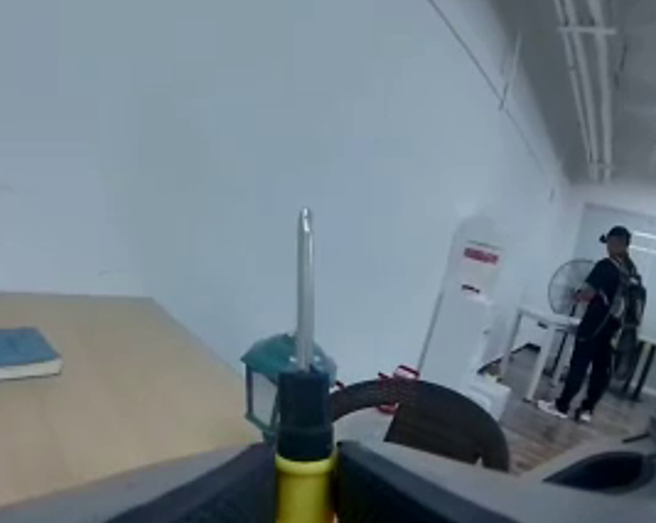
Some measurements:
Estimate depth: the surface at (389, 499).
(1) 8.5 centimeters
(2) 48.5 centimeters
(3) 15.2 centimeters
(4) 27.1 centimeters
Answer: (1)
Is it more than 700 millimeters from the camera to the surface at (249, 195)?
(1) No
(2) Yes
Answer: (2)
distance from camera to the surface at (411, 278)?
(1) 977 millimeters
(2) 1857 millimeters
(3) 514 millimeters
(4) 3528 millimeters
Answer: (2)
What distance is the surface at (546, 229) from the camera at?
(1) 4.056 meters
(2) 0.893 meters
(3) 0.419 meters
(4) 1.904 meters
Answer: (1)
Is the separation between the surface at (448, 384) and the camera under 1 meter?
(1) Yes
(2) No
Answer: (2)
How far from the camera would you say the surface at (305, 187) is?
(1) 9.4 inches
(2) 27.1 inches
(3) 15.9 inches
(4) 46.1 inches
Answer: (4)
